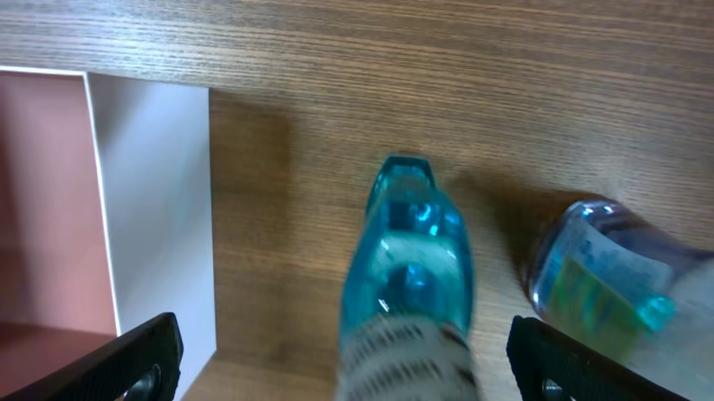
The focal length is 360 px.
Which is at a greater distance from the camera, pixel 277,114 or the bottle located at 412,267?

Pixel 277,114

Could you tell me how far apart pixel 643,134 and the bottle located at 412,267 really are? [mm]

197 mm

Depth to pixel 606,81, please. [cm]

20.0 cm

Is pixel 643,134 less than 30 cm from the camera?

Yes

